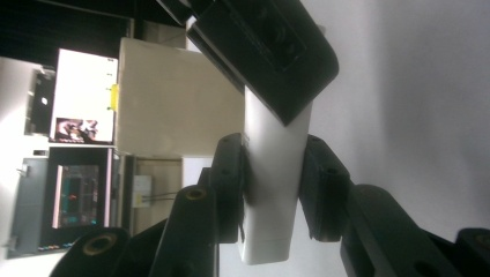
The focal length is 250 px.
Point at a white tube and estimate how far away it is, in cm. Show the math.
Location: (274, 141)
Endpoints: (248, 176), (300, 178)
Apparent size = √((300 − 248)² + (178 − 176)²) = 52 px
True size ≈ 1.9 cm
Distance from the camera = focal length × true size ÷ apparent size = 250 × 1.9 ÷ 52 = 9.1 cm
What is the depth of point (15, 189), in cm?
308.4
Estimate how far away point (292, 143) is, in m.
0.086
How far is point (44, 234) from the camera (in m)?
1.412
